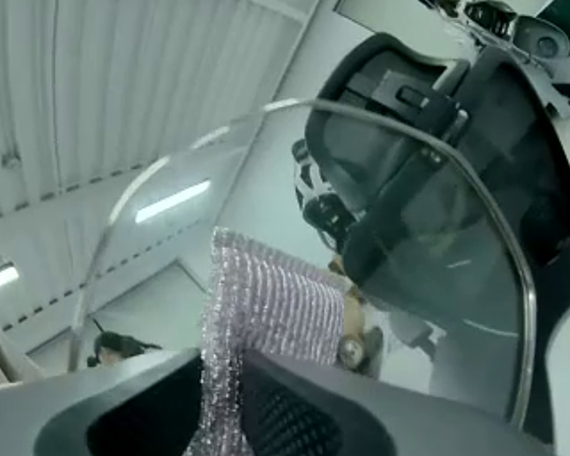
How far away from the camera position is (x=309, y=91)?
3390 millimetres

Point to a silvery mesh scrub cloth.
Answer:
(257, 342)

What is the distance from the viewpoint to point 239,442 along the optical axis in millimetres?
104

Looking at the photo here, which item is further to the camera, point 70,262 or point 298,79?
point 298,79

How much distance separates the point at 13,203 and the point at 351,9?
4153 millimetres

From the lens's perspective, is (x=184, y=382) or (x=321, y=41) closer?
(x=184, y=382)

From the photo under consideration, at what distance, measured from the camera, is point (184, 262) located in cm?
438.2

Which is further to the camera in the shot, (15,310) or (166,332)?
(166,332)

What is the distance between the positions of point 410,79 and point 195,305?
4.398 metres

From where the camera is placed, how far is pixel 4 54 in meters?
0.823

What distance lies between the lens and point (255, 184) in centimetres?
431.4

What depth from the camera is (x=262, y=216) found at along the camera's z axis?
449.4 cm

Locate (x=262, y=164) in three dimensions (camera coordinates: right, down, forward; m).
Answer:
(-0.329, -0.983, 4.108)

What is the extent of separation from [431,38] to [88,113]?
3.574 metres

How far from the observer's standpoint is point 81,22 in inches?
43.31

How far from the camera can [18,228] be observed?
64.85 inches

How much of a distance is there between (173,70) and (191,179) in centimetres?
162.7

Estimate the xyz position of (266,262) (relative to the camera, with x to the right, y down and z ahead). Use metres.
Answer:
(-0.008, 0.016, 0.124)
